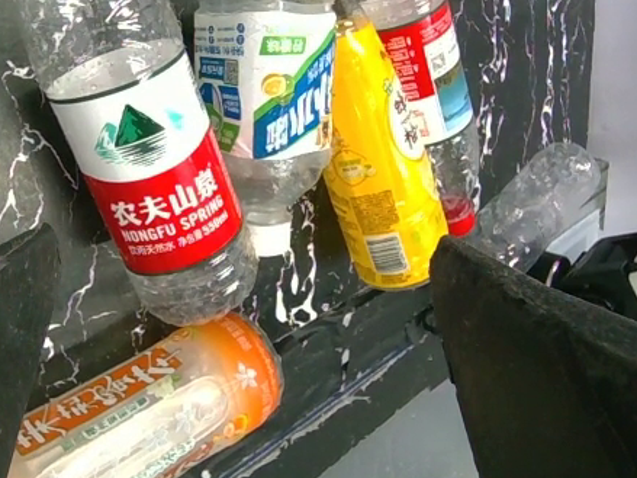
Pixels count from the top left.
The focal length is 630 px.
What's the approach-axis offset to the yellow bottle at x=376, y=176 from the fingertips in cm?
approximately 15.2 cm
Looking at the gripper, is the yellow bottle at x=376, y=176 off to its left or its right?
right
